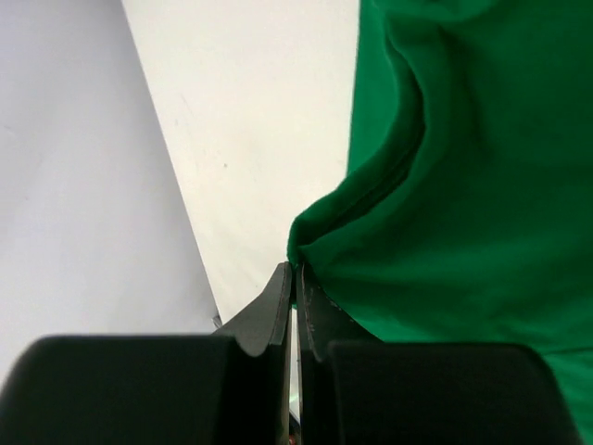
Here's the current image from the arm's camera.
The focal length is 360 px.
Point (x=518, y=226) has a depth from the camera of 16.1 cm.
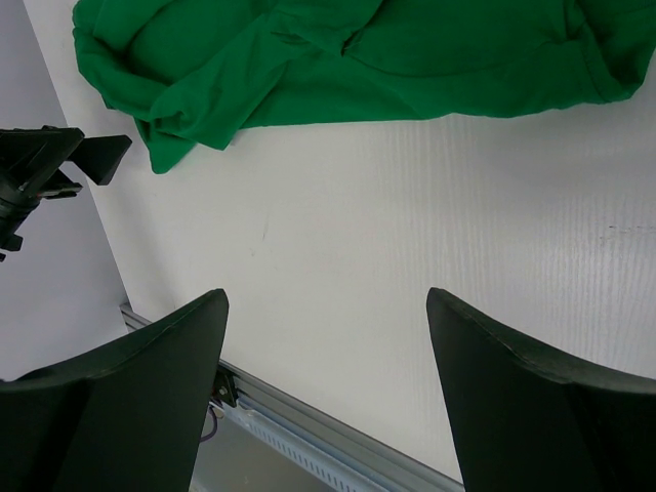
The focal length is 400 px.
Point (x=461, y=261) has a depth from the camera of 29.6 cm.
